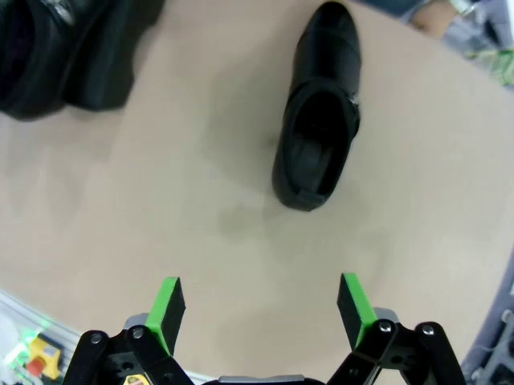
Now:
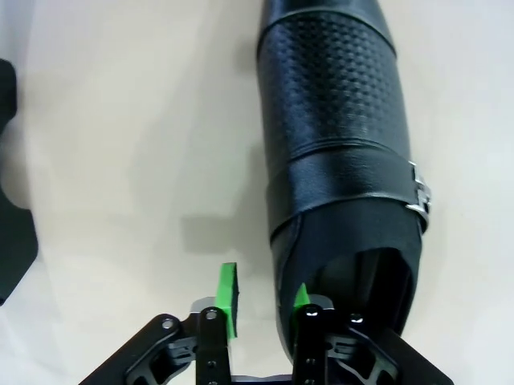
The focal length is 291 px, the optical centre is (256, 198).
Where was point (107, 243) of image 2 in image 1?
[179, 112]
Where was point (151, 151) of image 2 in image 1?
[230, 72]
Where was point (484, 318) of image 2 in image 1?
[408, 267]
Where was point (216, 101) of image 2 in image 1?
[270, 61]
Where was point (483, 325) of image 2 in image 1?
[407, 274]
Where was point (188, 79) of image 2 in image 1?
[260, 47]
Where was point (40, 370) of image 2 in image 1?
[43, 219]
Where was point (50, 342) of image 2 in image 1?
[78, 186]
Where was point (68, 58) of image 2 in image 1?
[201, 14]
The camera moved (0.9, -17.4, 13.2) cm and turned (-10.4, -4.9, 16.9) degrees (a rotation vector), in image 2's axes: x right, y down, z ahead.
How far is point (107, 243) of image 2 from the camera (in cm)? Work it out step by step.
In image 1: (179, 112)
Lens distortion: too large to triangulate
Depth ≈ 19.9 cm
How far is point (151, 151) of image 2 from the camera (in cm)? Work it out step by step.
In image 1: (230, 72)
Lens distortion: too large to triangulate
Depth ≈ 18.0 cm
